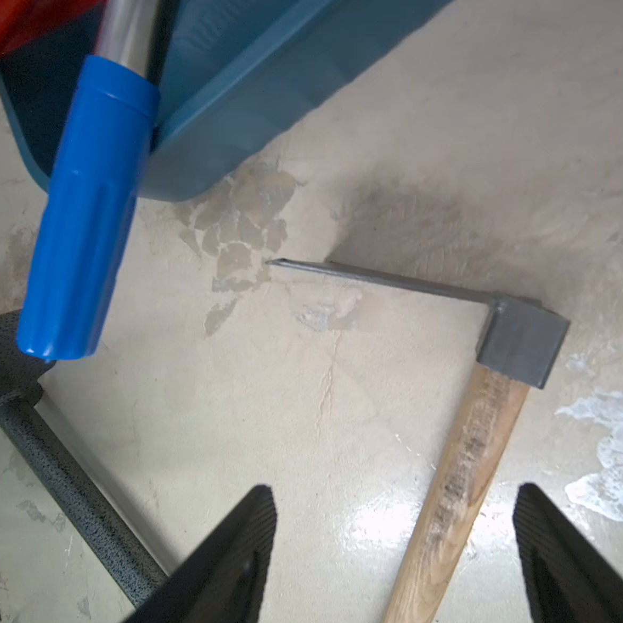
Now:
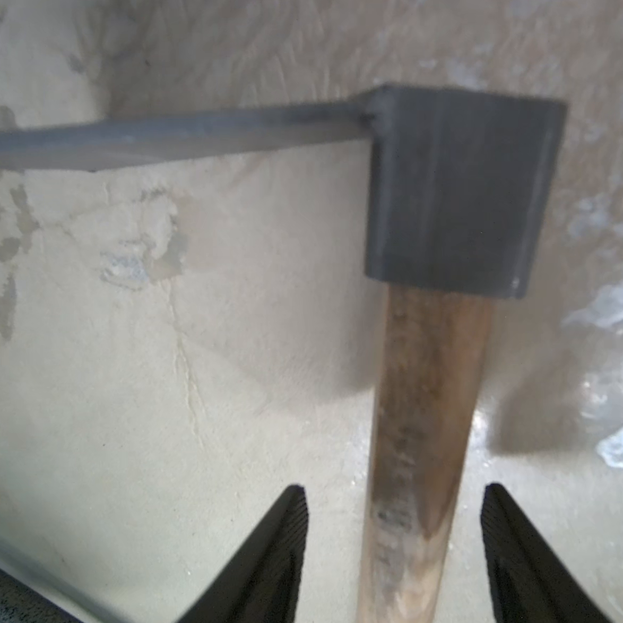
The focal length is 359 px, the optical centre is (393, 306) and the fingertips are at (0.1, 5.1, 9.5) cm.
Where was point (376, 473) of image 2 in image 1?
[449, 461]
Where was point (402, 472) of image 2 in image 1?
[465, 463]
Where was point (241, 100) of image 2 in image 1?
[418, 259]
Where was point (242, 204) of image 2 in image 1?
[400, 305]
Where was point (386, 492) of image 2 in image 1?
[453, 473]
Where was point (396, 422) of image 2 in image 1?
[469, 434]
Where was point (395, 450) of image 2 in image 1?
[465, 450]
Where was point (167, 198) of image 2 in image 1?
[358, 290]
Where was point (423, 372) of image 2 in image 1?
[490, 412]
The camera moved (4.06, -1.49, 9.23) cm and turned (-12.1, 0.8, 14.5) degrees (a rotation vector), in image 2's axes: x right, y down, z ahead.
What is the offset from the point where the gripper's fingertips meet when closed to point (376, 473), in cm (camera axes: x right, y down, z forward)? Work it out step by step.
Same point in image 1: (449, 461)
Lens distortion: small
Corrected for the turn = (449, 461) rotated by (12.1, -0.8, -14.5) degrees = (466, 361)
Shift in y = 361 - 473 = -112 px
Pixels from centre = 361 - 306 = 55 px
Depth = (focal length · move down - pixels from centre · move ahead) / shift = (359 · (-1.49) - 55 · 9.23) / (-112) = (-534.91 - 507.65) / (-112) = -1042.56 / (-112) = 9.3 cm
Right of the camera ≈ -0.4 cm
Down from the camera ≈ 4.0 cm
Offset = (right, down, depth) - fingertips = (-0.4, 4.0, 9.3) - (0.1, 5.1, 9.5) = (-0.5, -1.1, -0.2) cm
Between the fingers? maybe
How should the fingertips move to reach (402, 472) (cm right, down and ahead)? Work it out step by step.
Same point in image 1: (465, 463)
Lens distortion: small
Corrected for the turn = (465, 463) rotated by (12.1, -0.8, -14.5) degrees = (481, 359)
Shift in y = 359 - 472 = -113 px
Pixels from centre = 359 - 306 = 53 px
Depth = (focal length · move down - pixels from centre · move ahead) / shift = (359 · (-1.49) - 53 · 9.23) / (-113) = (-534.91 - 489.19) / (-113) = -1024.1 / (-113) = 9.1 cm
Right of the camera ≈ 0.2 cm
Down from the camera ≈ 3.9 cm
Offset = (right, down, depth) - fingertips = (0.2, 3.9, 9.1) - (0.1, 5.1, 9.5) = (0.1, -1.2, -0.4) cm
Between the fingers? maybe
